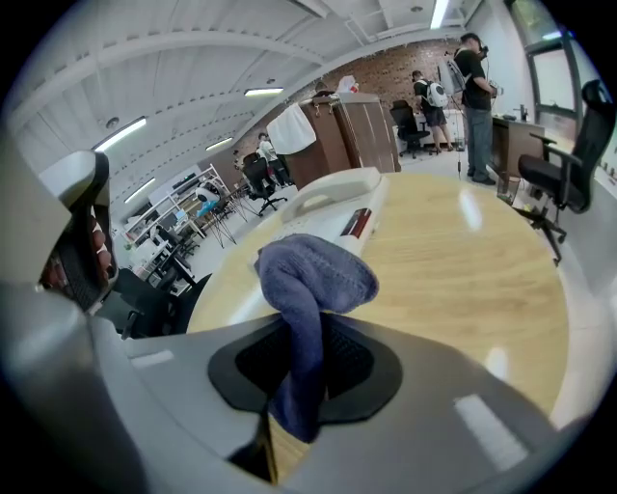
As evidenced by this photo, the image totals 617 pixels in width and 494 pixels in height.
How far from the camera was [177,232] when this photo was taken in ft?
10.240

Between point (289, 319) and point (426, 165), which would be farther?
point (426, 165)

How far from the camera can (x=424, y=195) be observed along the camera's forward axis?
208 mm

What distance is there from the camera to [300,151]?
798mm

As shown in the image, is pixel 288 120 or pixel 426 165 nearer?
pixel 288 120

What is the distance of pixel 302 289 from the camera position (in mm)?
91

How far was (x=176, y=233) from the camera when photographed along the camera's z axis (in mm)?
3084

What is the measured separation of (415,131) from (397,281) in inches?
140.23

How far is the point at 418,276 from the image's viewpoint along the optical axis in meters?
0.123

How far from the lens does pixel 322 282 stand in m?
0.094

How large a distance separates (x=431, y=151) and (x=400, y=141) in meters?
0.685

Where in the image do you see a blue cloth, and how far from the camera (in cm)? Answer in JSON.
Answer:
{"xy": [316, 273], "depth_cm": 9.5}

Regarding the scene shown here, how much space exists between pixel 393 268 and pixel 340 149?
899mm

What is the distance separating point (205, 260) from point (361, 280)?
311.4 centimetres

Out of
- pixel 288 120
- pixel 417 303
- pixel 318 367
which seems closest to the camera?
pixel 318 367

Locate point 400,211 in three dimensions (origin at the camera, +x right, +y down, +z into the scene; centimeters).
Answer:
(14.3, -4.7, 20.5)

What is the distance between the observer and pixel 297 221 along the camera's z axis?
237 millimetres

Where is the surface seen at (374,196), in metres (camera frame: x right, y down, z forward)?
(0.067, -0.047, 0.140)
